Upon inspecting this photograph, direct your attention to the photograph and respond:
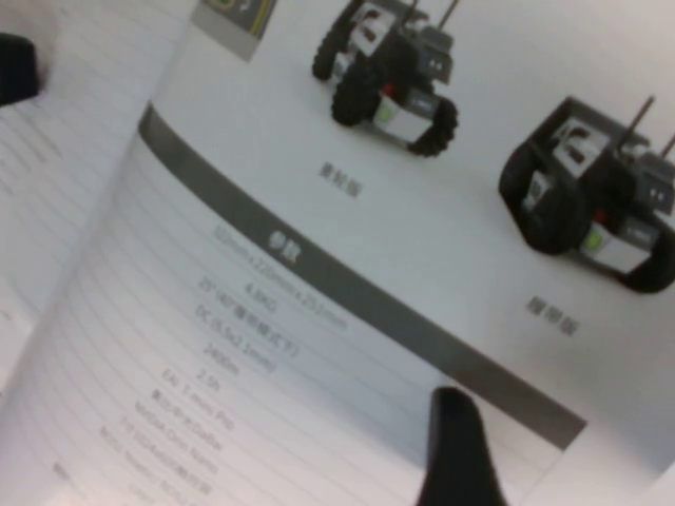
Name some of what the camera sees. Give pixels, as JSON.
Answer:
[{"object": "page", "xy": [317, 265]}]

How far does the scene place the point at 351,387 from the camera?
0.463 ft

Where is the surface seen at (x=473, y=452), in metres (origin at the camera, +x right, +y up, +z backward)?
(0.020, -0.027, -0.093)

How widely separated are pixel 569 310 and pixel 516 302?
0.01 meters

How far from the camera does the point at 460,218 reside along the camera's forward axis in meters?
0.14

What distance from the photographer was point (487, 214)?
0.13 metres

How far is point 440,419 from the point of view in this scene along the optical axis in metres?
0.10

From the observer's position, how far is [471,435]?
98mm

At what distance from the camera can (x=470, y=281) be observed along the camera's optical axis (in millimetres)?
135

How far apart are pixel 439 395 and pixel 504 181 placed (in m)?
0.05

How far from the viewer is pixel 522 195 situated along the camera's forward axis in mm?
134

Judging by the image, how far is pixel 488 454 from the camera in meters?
0.09

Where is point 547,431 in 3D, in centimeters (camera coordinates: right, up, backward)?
(4.4, -3.5, -13.5)
